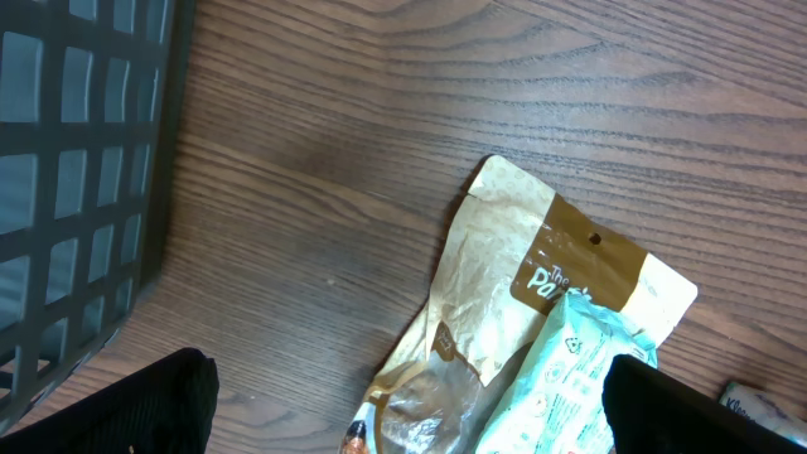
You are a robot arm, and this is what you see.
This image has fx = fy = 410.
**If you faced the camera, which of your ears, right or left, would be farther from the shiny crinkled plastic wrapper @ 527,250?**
Right.

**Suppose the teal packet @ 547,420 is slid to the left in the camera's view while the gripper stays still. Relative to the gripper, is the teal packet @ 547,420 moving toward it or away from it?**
Toward it.

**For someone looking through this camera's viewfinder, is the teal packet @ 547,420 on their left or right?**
Right.

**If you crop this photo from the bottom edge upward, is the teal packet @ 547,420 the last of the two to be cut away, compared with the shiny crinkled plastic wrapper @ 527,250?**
No.

